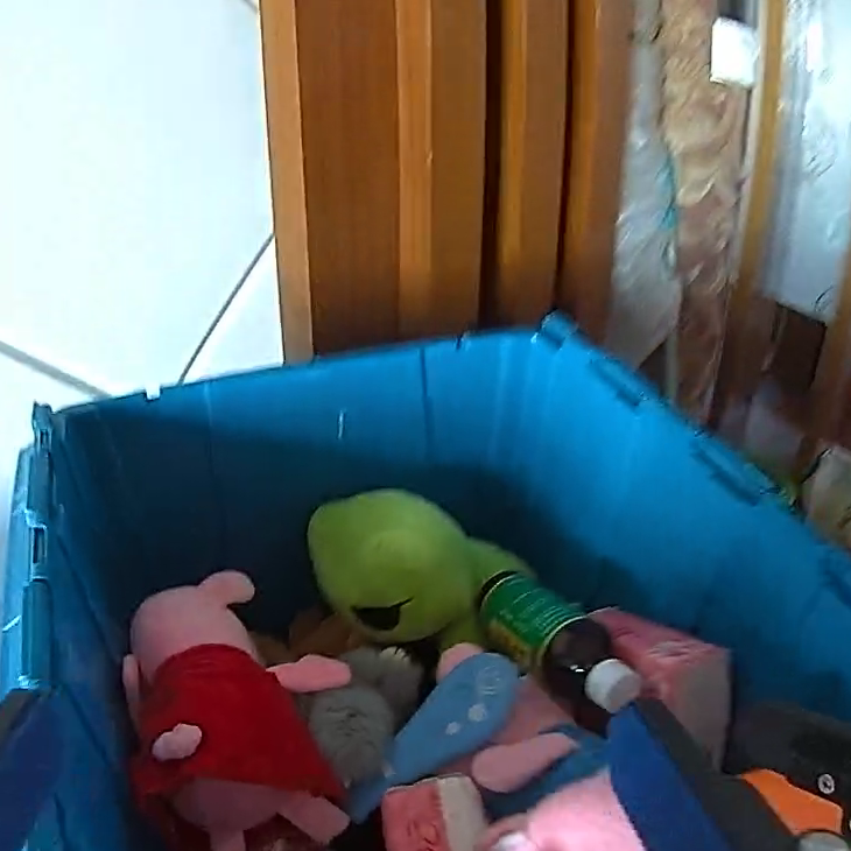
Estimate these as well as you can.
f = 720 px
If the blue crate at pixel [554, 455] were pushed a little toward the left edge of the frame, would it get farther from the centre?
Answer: no
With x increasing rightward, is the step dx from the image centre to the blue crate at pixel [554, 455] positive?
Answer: yes
